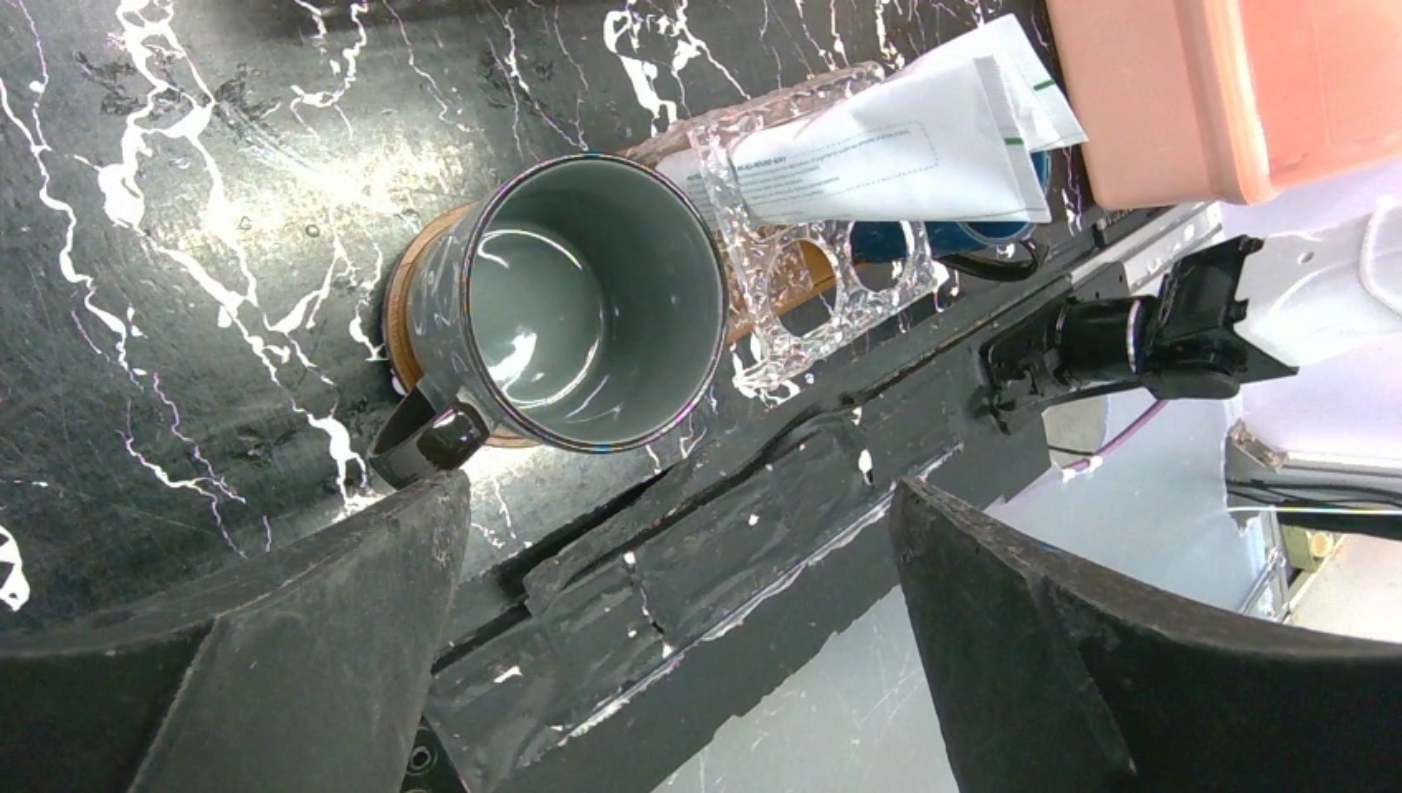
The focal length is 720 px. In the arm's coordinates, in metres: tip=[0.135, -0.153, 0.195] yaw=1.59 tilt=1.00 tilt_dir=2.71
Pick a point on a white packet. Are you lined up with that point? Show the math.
White packet: pixel (913, 152)
Going straight down, the gripper lands at: (439, 439)
Gap right in the image ≈ 0.086 m
Gap up in the image ≈ 0.088 m
Image right, in the arm's axes = (cos(yaw), sin(yaw)) = (cos(1.59), sin(1.59)) = (-0.019, 1.000)
Image up, in the arm's axes = (-sin(yaw), cos(yaw)) = (-1.000, -0.019)
Move = gap right × image right + gap up × image up = 0.086 × (-0.019, 1.000) + 0.088 × (-1.000, -0.019) = (-0.090, 0.084) m
Goal = tip + move = (0.135, -0.153) + (-0.090, 0.084) = (0.045, -0.069) m
Distance to move = √((-0.090)² + 0.084²) = 0.123 m
Lined up (within 0.02 m)? 0.123 ≥ 0.02, so no
